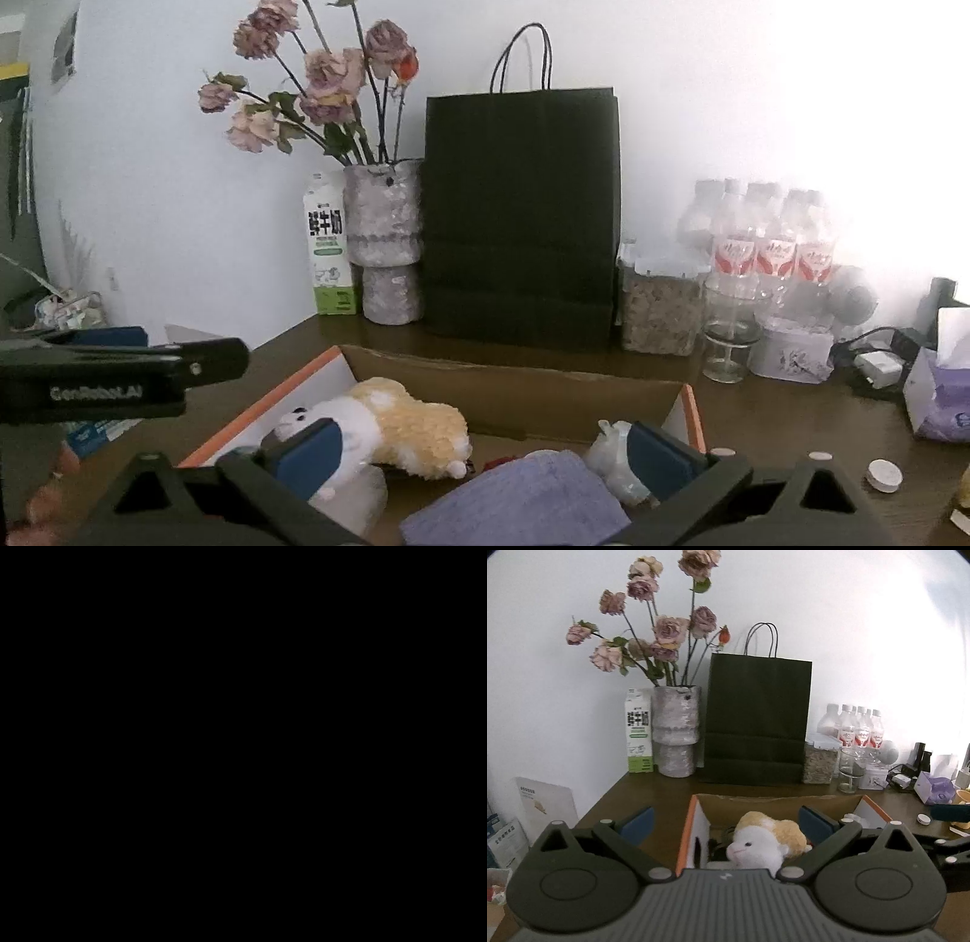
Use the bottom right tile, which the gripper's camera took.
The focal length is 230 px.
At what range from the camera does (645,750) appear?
59.9cm

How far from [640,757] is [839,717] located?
60.4 cm

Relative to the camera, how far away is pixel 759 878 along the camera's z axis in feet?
0.183

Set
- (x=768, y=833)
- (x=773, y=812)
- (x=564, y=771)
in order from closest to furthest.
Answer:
(x=768, y=833)
(x=773, y=812)
(x=564, y=771)

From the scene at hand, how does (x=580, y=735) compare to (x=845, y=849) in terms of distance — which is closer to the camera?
(x=845, y=849)

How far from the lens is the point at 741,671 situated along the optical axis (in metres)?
0.524

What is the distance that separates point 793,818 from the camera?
0.391m

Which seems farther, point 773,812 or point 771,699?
point 771,699

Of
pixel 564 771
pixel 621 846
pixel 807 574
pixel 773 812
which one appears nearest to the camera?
pixel 621 846

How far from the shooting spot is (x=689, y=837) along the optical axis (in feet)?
0.876

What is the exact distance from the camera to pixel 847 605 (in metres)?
0.534

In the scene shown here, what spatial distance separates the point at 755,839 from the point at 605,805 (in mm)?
358

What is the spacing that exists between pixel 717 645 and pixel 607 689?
0.443 meters

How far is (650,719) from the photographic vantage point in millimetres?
577

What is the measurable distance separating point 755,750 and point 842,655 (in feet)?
1.353

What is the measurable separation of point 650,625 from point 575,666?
1.017ft

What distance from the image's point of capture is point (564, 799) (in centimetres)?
77.4

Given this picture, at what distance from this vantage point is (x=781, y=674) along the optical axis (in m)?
0.515

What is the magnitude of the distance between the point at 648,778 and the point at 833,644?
2.209ft

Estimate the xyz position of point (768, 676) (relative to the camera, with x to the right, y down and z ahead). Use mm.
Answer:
(102, -183, 522)

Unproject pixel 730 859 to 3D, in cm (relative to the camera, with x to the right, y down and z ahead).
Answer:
(0.4, 11.7, 22.6)

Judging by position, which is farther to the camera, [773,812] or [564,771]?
[564,771]

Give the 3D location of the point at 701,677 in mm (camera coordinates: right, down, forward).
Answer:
(-71, -210, 618)
